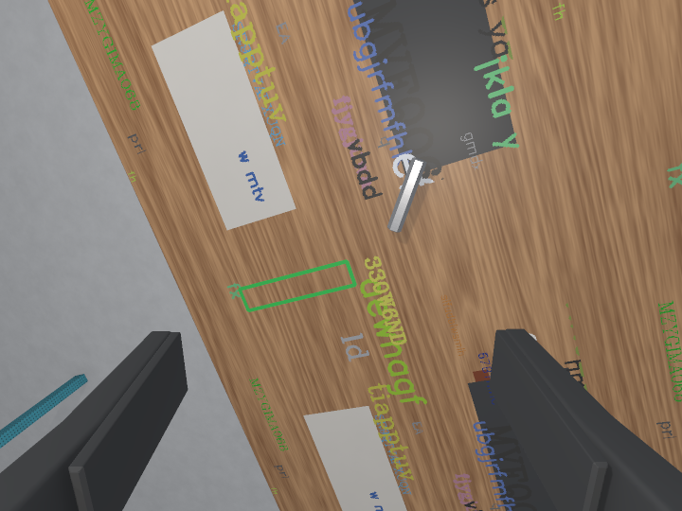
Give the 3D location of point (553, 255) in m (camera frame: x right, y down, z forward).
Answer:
(0.139, 0.000, 0.284)

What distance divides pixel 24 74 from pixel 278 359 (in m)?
1.54

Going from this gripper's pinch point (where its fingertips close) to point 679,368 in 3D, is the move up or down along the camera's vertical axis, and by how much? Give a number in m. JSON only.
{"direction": "down", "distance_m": 0.053}

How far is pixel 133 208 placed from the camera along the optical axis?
144.4 cm

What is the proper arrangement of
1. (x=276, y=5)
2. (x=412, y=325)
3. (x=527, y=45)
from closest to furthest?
(x=527, y=45) < (x=276, y=5) < (x=412, y=325)

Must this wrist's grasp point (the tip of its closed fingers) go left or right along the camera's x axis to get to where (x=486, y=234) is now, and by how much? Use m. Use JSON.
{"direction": "right", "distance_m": 0.097}

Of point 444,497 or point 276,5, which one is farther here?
point 444,497

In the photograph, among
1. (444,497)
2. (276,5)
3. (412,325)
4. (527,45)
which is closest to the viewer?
(527,45)

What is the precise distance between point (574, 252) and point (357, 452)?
23.6cm

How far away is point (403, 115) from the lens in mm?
277

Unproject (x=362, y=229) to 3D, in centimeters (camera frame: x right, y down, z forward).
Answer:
(1.5, -1.8, 30.7)

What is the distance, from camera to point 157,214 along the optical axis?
0.34m

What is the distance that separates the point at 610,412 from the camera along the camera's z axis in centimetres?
30.9

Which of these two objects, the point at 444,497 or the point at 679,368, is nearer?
the point at 679,368

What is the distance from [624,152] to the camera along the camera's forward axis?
0.842ft

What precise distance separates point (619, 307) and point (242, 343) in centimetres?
27.6

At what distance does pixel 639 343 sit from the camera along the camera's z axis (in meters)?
0.29

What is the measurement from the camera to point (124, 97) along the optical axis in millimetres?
316

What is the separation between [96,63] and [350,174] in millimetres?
200

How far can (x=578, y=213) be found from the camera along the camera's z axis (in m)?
0.27

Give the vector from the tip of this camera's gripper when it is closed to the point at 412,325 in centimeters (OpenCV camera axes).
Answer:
(5.3, 3.0, 23.0)

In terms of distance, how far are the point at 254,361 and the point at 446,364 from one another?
0.16 meters

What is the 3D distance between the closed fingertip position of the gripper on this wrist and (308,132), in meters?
0.23

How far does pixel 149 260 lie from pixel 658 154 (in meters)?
1.50

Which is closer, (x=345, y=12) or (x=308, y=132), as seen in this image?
(x=345, y=12)

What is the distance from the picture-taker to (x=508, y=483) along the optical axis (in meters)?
0.35

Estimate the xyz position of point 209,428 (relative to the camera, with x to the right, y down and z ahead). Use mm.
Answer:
(-505, 665, 1679)
